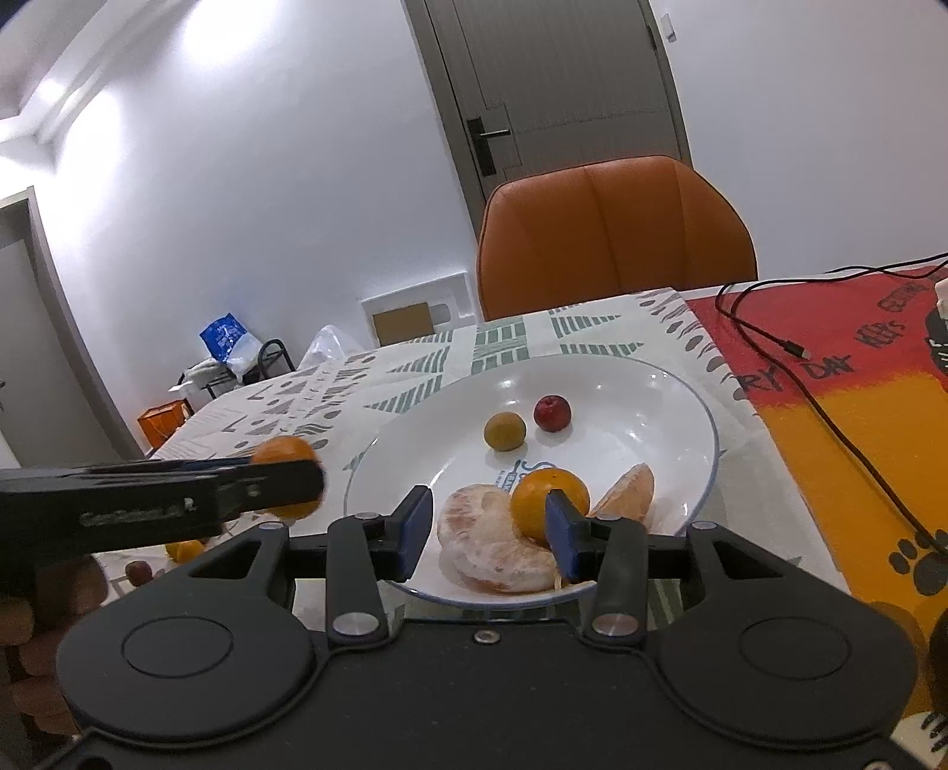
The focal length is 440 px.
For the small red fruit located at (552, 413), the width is 2.5 cm.
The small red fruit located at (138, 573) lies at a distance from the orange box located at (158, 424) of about 245.0 cm.
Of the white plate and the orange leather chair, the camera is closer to the white plate.
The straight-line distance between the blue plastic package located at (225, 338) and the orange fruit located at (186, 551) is 185.1 cm.
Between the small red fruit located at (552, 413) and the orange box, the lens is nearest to the small red fruit.
